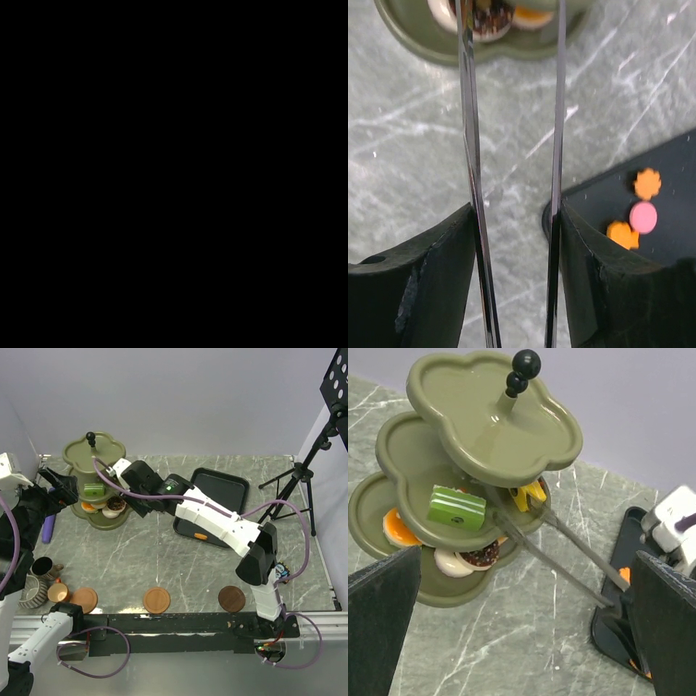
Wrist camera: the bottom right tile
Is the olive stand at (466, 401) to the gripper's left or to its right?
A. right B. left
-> B.
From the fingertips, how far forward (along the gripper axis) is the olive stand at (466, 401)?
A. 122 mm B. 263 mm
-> B.
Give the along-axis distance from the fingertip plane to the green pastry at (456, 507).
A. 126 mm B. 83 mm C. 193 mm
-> C.
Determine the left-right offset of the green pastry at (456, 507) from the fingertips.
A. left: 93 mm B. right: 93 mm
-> A.
